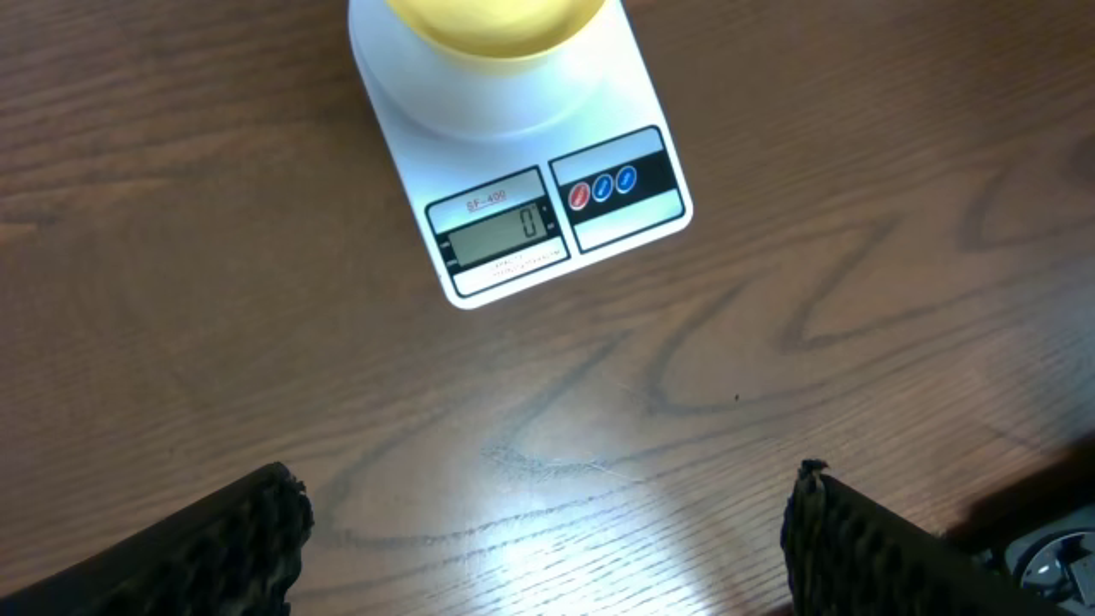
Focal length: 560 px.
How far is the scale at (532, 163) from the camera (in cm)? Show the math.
Physical size ≈ 15.1 cm
Opposite edges: (394, 161), (645, 67)
Size in pixels = √((645 - 394)² + (161 - 67)²) = 268 px
Distance = focal length · physical size / size in pixels = 560 · 15.1 / 268 = 31.6 cm
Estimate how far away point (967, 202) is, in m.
0.36
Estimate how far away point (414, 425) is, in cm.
32.1
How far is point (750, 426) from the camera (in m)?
0.34
